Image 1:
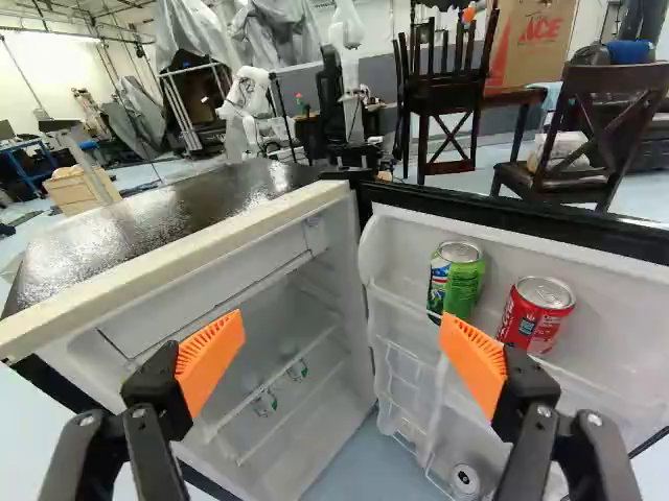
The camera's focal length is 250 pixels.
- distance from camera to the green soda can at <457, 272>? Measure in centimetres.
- ~29.7 centimetres
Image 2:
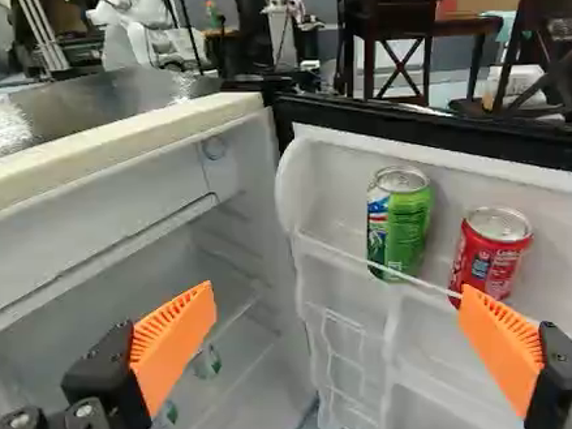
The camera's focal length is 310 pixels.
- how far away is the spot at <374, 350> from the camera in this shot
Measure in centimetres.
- ~42.3 centimetres
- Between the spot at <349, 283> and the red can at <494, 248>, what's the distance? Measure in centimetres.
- ~21.6 centimetres
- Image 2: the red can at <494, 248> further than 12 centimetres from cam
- yes
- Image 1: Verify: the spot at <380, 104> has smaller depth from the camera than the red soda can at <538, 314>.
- no
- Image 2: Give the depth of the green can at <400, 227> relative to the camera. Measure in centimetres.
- ~28.5 centimetres
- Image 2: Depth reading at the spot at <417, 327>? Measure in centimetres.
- ~39.3 centimetres
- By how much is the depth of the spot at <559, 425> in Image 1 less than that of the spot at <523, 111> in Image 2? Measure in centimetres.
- 104.4 centimetres
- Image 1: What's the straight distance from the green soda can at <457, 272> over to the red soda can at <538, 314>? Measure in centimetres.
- ~8.8 centimetres
